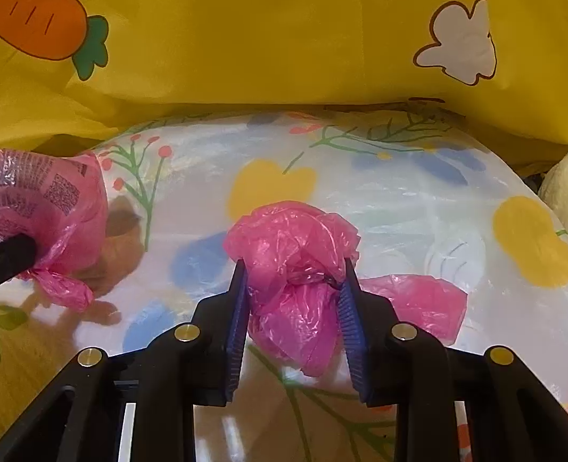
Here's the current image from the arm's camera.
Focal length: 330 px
Find the depth of the printed pink bag at (45, 189).
[1] 51 millimeters
[2] 86 millimeters
[3] 143 millimeters
=> 3
What depth would a depth sensor at the camera report for the plain pink bag at (295, 264)?
[1] 57 millimeters
[2] 109 millimeters
=> 2
How much distance separates the camera from the white flowered tablecloth at (402, 189)?
[1] 311 millimeters
[2] 193 millimeters
[3] 120 millimeters
=> 2
How far into the scene is the surface at (432, 185), counting from the camera?
[1] 90 millimeters
[2] 42 millimeters
[3] 193 millimeters
=> 3
Give an estimate of the distance between the surface at (306, 124) and the white flowered tablecloth at (402, 189).
[1] 409 millimeters
[2] 94 millimeters
[3] 153 millimeters
[4] 250 millimeters
=> 2
What's the camera's distance to the surface at (202, 264)?
[1] 96 millimeters
[2] 48 millimeters
[3] 24 millimeters
[4] 192 millimeters
=> 4
Depth estimate for the surface at (269, 171), please.
[1] 334 millimeters
[2] 493 millimeters
[3] 226 millimeters
=> 3
